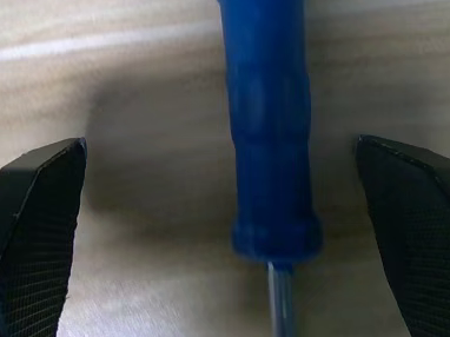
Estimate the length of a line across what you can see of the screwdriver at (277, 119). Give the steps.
Physical span ≈ 1.7 cm
Endpoints: (230, 122), (310, 117)
Span in the image = √((310 - 230)² + (122 - 117)²) = 80 px
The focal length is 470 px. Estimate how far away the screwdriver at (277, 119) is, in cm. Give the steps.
Depth = focal length · physical span / span in the image = 470 · 1.7 / 80 = 10.0 cm
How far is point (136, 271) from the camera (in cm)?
10.3
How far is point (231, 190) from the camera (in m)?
0.10
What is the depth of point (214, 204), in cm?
10.5
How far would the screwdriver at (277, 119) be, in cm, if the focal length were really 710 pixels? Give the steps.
Depth = focal length · physical span / span in the image = 710 · 1.7 / 80 = 15.1 cm
